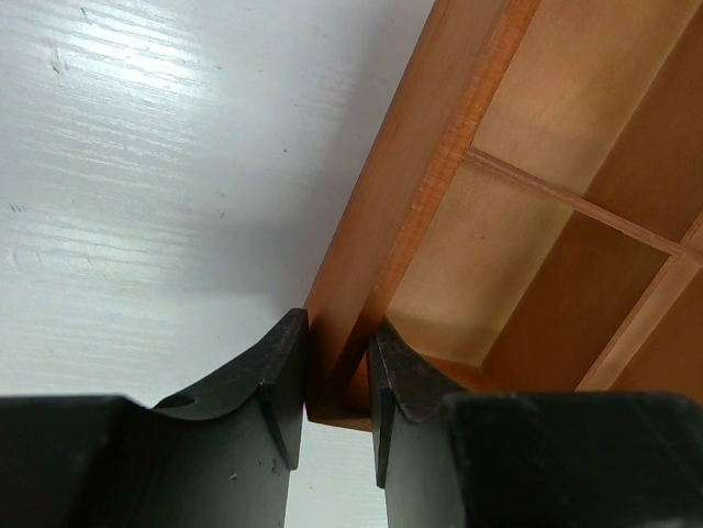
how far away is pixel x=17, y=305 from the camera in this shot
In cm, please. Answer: 14.5 centimeters.
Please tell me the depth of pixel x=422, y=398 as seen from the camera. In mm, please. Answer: 73 millimeters.
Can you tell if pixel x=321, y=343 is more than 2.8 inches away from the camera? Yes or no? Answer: Yes.
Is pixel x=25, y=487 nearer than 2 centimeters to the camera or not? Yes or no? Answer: No.
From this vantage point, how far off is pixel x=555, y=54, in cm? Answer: 14.2 centimeters.
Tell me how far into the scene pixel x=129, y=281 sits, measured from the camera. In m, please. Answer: 0.151 meters.
